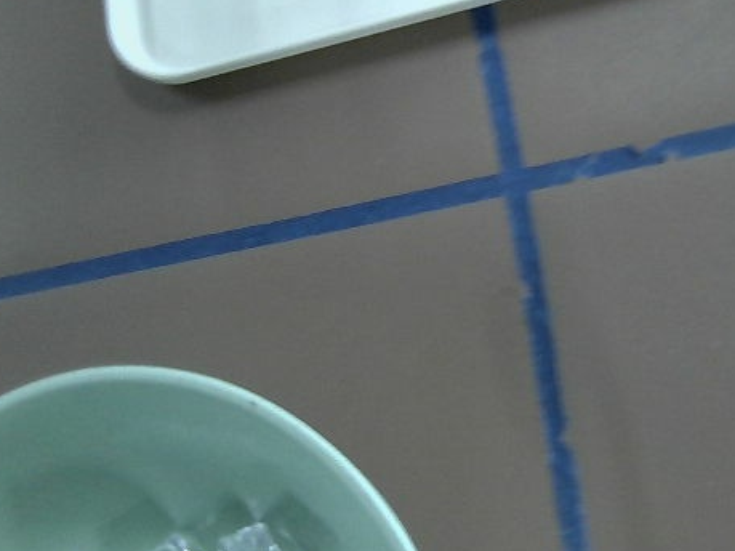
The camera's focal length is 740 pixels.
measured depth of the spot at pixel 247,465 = 20 cm
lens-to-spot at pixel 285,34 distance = 33 cm
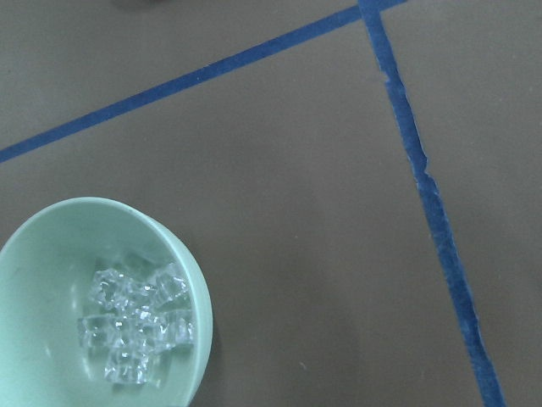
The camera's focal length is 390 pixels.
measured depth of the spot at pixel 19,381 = 22 cm
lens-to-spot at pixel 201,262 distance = 24 cm
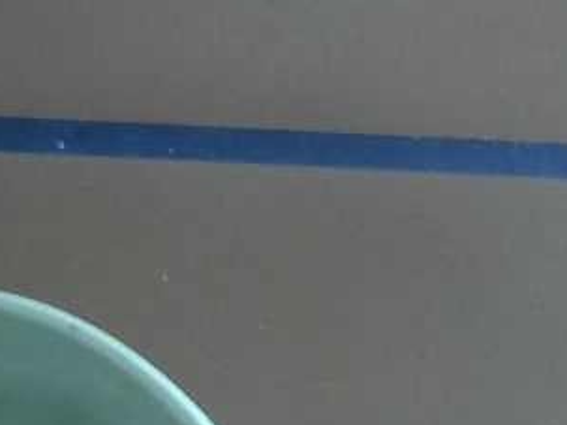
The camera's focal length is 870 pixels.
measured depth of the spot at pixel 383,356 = 24 cm
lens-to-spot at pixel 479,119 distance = 25 cm
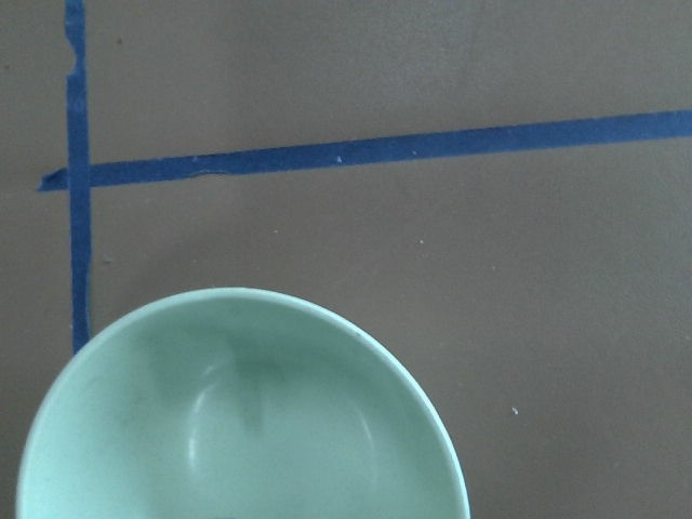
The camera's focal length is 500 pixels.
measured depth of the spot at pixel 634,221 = 18 cm
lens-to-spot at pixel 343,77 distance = 20 cm
